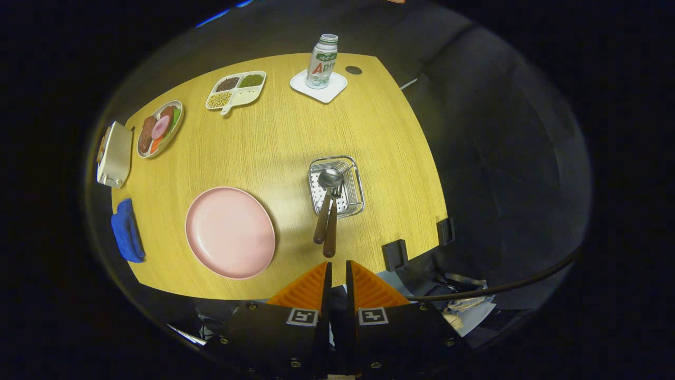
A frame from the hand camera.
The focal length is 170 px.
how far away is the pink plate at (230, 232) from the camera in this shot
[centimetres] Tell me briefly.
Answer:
The pink plate at (230, 232) sits 28.1 cm from the camera.
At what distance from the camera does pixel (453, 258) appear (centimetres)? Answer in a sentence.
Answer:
In this image, the depth of pixel (453, 258) is roughly 84.0 cm.
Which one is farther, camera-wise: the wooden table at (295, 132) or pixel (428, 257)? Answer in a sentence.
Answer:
Comparing pixel (428, 257) and the wooden table at (295, 132), the more distant object is pixel (428, 257).
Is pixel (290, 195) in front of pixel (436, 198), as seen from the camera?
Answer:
yes
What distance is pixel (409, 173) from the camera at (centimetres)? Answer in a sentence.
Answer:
The estimated depth of pixel (409, 173) from the camera is 41.1 cm.
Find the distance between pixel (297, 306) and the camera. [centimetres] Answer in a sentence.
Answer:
By my estimate, pixel (297, 306) is 7.3 cm from the camera.
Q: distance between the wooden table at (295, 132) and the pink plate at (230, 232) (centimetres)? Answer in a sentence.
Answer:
Measured point to point, the wooden table at (295, 132) and the pink plate at (230, 232) are 28.8 cm apart.
